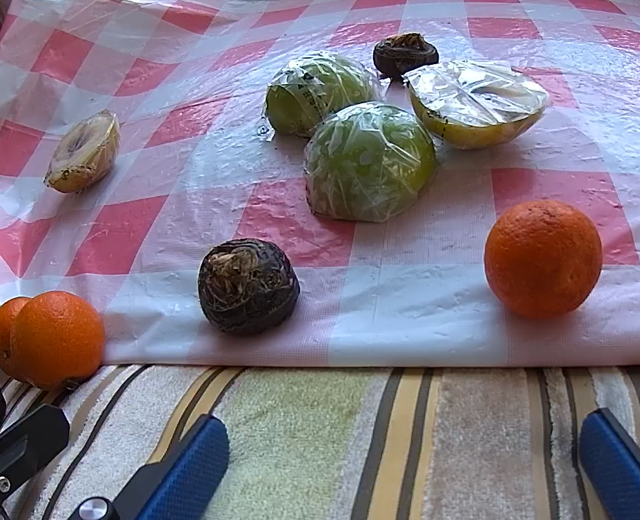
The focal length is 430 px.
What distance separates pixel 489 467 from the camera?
8.8 cm

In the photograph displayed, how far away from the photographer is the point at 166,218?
0.220 m

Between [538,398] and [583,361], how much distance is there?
2.4 centimetres

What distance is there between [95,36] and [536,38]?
44.0 centimetres

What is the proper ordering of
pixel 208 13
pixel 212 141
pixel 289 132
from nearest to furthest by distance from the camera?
pixel 289 132
pixel 212 141
pixel 208 13

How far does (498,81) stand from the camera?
6.90 inches

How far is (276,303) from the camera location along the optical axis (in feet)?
0.482

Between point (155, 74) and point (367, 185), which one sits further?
point (155, 74)

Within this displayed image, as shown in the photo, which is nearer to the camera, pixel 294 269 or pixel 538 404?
pixel 538 404

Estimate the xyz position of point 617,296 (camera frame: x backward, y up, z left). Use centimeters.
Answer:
(-12.2, -1.1, -10.3)

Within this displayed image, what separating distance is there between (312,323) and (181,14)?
44.8cm

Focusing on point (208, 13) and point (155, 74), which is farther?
point (208, 13)

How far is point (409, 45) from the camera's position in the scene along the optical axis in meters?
0.239

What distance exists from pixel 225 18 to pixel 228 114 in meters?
0.263

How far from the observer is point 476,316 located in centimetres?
13.4

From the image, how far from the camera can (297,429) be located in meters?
0.111

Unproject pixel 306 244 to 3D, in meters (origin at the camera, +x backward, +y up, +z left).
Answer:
(-0.178, 0.006, 0.006)

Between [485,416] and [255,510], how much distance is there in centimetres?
6.6

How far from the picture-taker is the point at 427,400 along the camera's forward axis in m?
0.114

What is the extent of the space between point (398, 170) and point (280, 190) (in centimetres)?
6.7

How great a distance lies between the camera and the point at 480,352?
124 millimetres

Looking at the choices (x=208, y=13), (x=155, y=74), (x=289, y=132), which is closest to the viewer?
(x=289, y=132)

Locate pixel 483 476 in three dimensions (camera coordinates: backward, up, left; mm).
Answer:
(-87, -52, -38)
